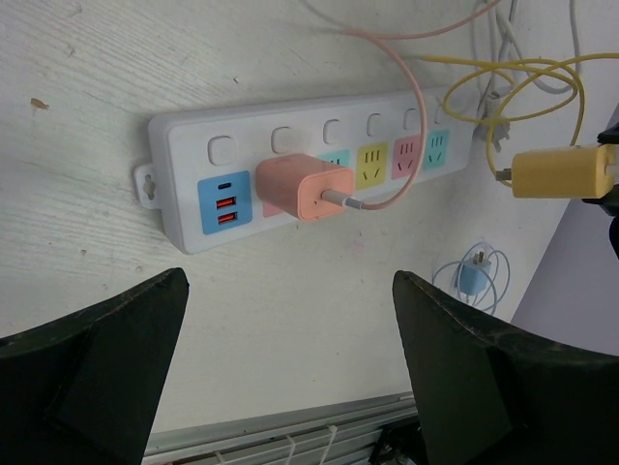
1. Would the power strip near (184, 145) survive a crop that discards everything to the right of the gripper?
yes
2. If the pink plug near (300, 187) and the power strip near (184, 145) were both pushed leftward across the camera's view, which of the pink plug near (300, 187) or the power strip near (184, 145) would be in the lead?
the power strip
